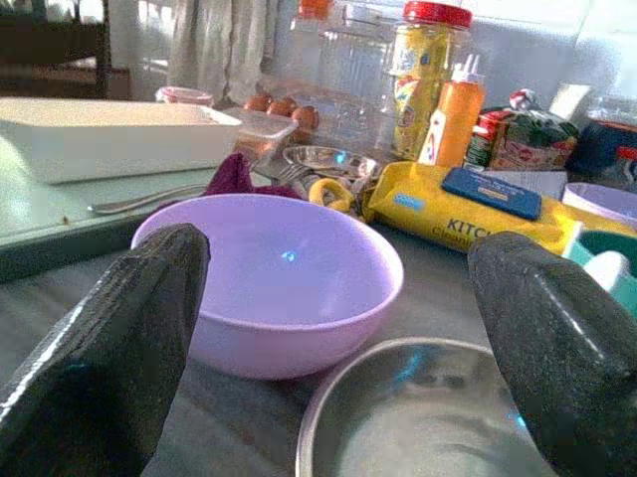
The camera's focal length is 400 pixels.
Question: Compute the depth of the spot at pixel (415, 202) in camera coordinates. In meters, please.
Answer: Estimated at 0.371 meters.

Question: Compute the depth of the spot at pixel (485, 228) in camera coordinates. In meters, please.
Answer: Estimated at 0.346 meters.

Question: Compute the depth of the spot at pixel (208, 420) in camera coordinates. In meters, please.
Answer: Estimated at 0.183 meters.

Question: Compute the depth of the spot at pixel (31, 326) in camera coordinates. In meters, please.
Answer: Estimated at 0.219 meters.

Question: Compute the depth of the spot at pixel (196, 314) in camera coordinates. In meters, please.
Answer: Estimated at 0.091 meters.

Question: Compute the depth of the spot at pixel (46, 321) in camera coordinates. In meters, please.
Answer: Estimated at 0.223 meters.

